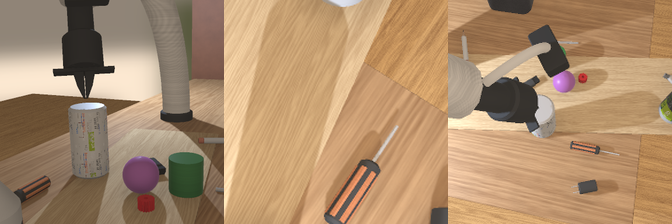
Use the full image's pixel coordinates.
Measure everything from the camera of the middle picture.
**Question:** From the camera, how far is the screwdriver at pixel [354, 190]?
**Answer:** approx. 27.8 cm

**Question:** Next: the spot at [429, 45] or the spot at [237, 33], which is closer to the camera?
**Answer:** the spot at [237, 33]

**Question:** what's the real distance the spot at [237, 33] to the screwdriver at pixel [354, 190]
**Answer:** approx. 20.3 cm

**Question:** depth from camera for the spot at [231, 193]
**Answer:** approx. 25.9 cm

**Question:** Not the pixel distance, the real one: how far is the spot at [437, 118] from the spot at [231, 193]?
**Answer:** approx. 22.3 cm

